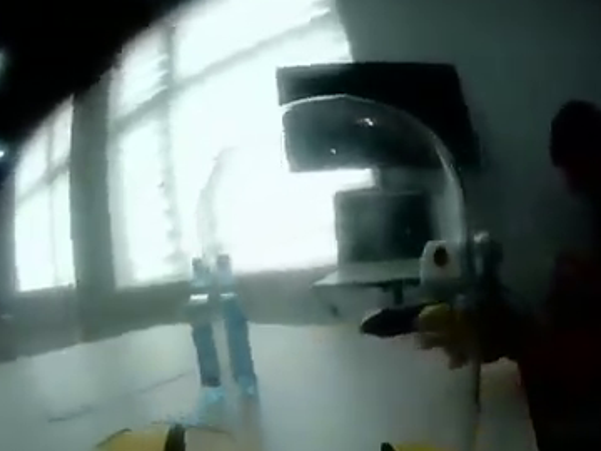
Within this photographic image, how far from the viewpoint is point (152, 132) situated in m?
1.990

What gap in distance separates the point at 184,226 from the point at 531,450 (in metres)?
1.823

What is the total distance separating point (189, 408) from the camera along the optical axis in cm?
45.0

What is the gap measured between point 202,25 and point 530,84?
5.836 ft

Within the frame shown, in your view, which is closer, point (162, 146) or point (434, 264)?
point (434, 264)

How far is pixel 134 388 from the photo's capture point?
21.81 inches

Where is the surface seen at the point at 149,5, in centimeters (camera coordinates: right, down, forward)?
(-110.8, -173.8, 215.0)

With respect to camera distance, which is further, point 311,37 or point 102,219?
point 102,219

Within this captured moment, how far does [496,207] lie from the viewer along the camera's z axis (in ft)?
3.619

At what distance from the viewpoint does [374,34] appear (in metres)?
1.379

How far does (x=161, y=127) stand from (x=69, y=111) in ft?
4.620

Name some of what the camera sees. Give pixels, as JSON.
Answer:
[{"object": "bottle", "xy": [236, 334]}, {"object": "dome", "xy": [391, 253]}]

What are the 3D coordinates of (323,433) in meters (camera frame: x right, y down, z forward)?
(0.027, 0.227, 0.341)

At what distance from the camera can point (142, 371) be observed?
2.215 feet

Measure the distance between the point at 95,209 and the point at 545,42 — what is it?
9.102 feet

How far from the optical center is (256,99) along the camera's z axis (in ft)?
5.442

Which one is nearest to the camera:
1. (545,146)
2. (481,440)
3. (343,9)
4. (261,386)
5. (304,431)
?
(481,440)

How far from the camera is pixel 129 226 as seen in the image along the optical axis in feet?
6.736
